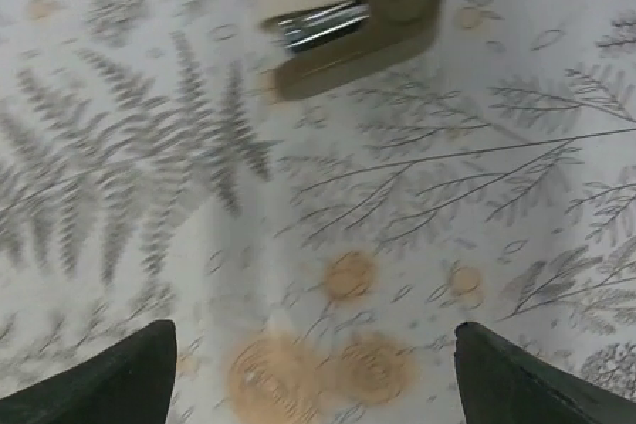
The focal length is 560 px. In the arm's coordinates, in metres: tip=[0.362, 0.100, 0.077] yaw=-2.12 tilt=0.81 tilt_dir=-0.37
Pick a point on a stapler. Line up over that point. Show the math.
Stapler: pixel (355, 13)
Where the gripper would land: (351, 299)
Error right in the image ≈ 0.005 m
Error up in the image ≈ 0.101 m
Image right, in the arm's axes = (cos(yaw), sin(yaw)) = (cos(-2.12), sin(-2.12)) = (-0.522, -0.853)
Image up, in the arm's axes = (-sin(yaw), cos(yaw)) = (0.853, -0.522)
Move = error right × image right + error up × image up = 0.005 × (-0.522, -0.853) + 0.101 × (0.853, -0.522) = (0.084, -0.057) m
Goal = tip + move = (0.362, 0.100) + (0.084, -0.057) = (0.446, 0.043) m
Length of the move = √(0.084² + (-0.057)²) = 0.102 m
Already lined up (within 0.02 m)? 0.102 ≥ 0.02, so no
